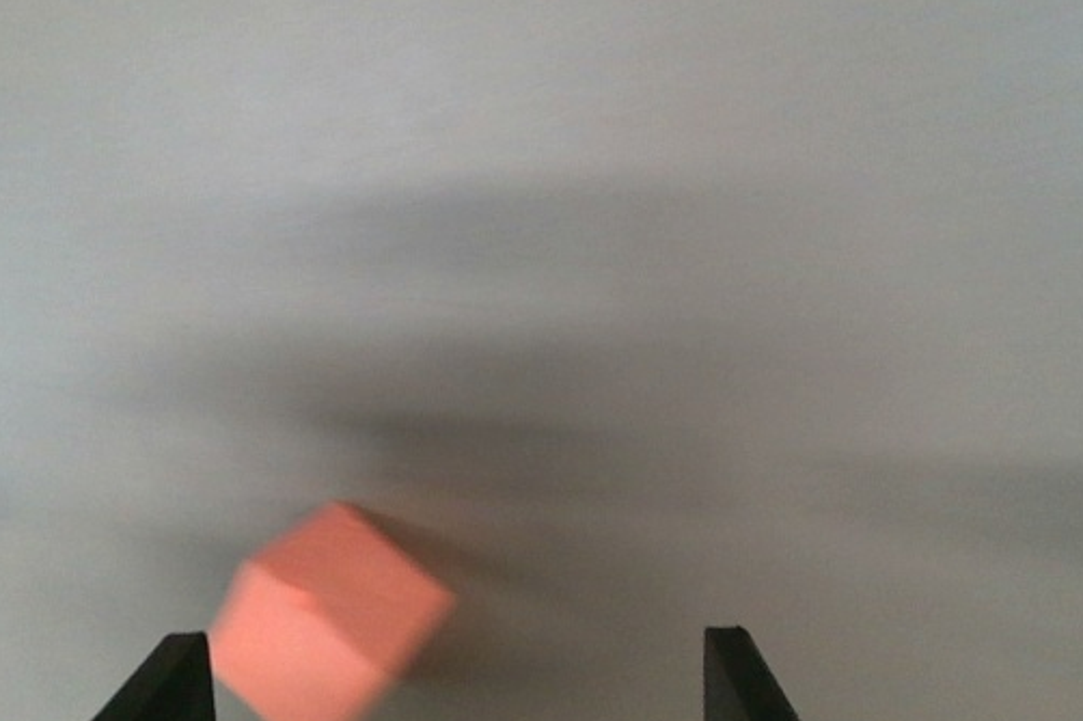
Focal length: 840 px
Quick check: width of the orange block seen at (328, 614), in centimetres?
6.9
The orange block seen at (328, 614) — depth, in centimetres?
29.7
